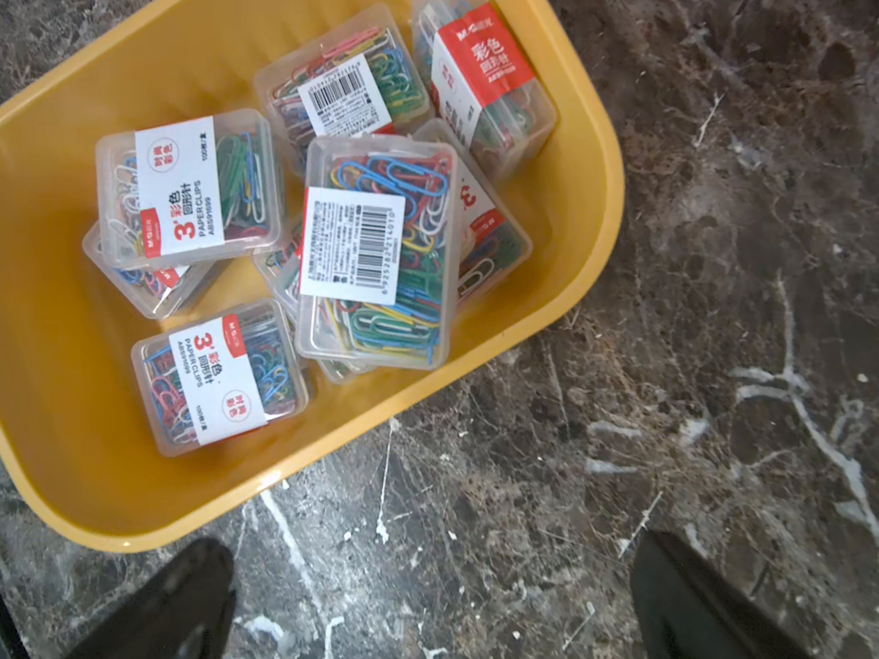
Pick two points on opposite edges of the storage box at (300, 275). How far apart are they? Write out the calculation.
Physical span: about 16.4 cm
Edge pixels: (145, 7), (384, 420)
Span in the image = sqrt((384 - 145)^2 + (420 - 7)^2) = 477 px
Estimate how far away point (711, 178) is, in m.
0.21
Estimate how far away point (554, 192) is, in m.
0.20
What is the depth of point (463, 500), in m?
0.22
